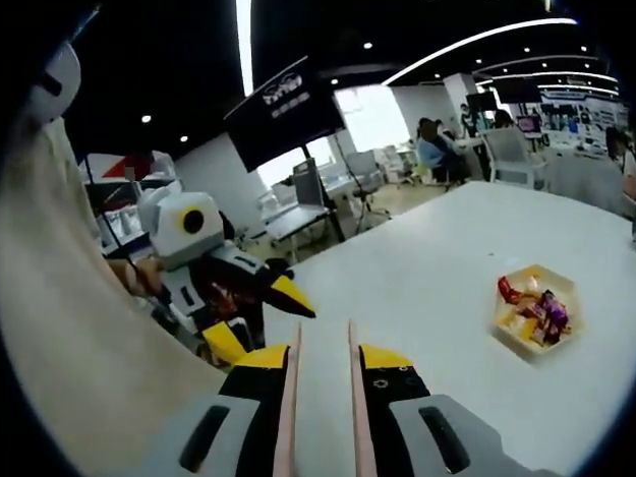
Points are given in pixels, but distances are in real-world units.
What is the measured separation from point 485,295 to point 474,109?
155.57 inches

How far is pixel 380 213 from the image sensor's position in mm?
2958

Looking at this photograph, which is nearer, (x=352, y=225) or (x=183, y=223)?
(x=183, y=223)

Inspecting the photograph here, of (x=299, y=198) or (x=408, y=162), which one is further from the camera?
(x=408, y=162)

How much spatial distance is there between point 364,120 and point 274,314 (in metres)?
5.245

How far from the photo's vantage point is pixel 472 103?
2.430 meters

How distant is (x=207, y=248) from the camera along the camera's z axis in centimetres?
20.3

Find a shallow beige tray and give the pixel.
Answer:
[527,275]

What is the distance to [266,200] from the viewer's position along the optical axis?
2662mm

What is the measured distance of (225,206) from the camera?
14.377ft

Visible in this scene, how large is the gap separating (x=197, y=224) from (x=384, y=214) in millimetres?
2943

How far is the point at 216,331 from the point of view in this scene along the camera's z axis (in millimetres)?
162

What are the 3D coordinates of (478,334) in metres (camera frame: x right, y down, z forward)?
(0.277, 0.163, 0.268)

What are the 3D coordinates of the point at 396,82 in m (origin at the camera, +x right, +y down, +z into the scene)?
(2.021, -4.155, 4.329)

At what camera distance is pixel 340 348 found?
1.248 ft

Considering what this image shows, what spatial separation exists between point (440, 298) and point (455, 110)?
6.689m

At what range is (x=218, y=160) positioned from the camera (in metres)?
4.131

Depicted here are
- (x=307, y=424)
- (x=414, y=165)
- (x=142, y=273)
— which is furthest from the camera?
(x=414, y=165)
